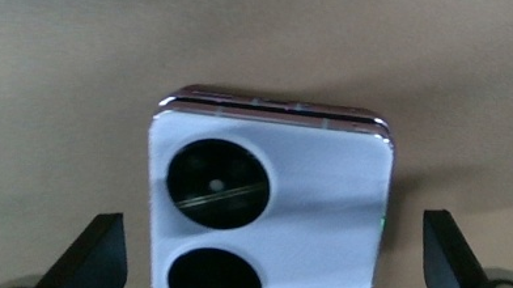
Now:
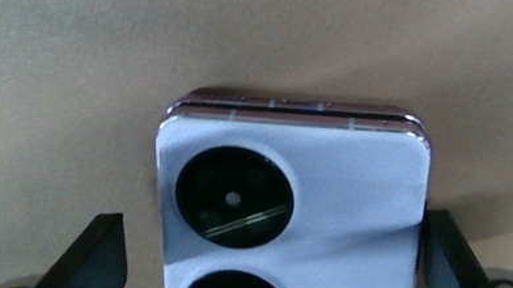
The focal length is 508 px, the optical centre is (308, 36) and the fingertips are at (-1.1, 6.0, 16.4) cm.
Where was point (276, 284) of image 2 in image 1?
[252, 262]
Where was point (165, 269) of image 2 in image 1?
[153, 244]
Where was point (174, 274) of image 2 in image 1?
[161, 249]
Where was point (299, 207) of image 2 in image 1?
[275, 195]
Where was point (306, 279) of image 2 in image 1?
[279, 258]
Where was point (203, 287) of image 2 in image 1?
[187, 262]
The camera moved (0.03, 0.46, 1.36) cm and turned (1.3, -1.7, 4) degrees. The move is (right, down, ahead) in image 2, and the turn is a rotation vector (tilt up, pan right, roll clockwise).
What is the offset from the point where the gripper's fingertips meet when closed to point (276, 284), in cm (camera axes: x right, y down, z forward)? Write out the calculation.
Same point in image 1: (252, 262)
Lens distortion: small
With the camera's turn undone = (252, 262) rotated by (-1.3, 1.7, -4) degrees = (283, 278)
Shift in x = 283 - 276 = 7 px, too small to triangulate
Depth ~ 14.5 cm
Right of the camera = (x - centre x) * depth / focal length = (276 - 308) * 14.5 / 508 = -0.9 cm
Down from the camera = (y - centre y) * depth / focal length = (284 - 36) * 14.5 / 508 = 7.1 cm
Offset = (right, down, depth) - fingertips = (-0.9, 7.1, 14.5) - (-1.1, 6.0, 16.4) = (0.2, 1.1, -1.9) cm
Between the fingers? yes
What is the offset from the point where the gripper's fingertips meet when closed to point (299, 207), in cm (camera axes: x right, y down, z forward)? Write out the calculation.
Same point in image 1: (275, 195)
Lens distortion: small
With the camera's turn undone = (275, 195) rotated by (-1.3, 1.7, -4) degrees = (302, 209)
Shift in x = 302 - 299 = 3 px, too small to triangulate
Depth ~ 13.7 cm
Right of the camera = (x - centre x) * depth / focal length = (299 - 308) * 13.7 / 508 = -0.2 cm
Down from the camera = (y - centre y) * depth / focal length = (207 - 36) * 13.7 / 508 = 4.6 cm
Offset = (right, down, depth) - fingertips = (-0.2, 4.6, 13.7) - (-1.1, 6.0, 16.4) = (0.9, -1.4, -2.7) cm
Between the fingers? maybe
